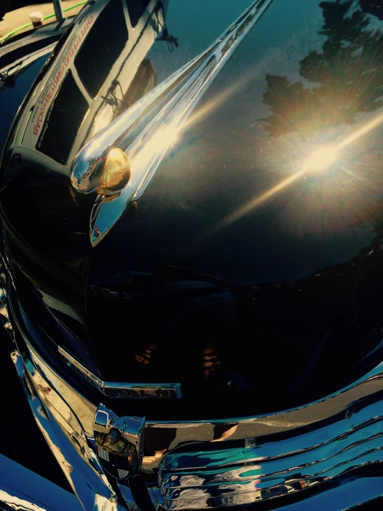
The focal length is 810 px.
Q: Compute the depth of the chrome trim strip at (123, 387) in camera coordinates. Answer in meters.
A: It's 1.133 meters away.
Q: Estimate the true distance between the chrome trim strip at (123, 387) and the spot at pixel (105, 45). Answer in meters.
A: 0.638 meters
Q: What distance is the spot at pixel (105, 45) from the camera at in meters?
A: I'd estimate 1.435 meters.
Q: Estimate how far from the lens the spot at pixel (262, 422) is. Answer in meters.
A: Roughly 1.164 meters.
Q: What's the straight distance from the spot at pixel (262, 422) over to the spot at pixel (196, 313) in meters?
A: Around 0.207 meters.
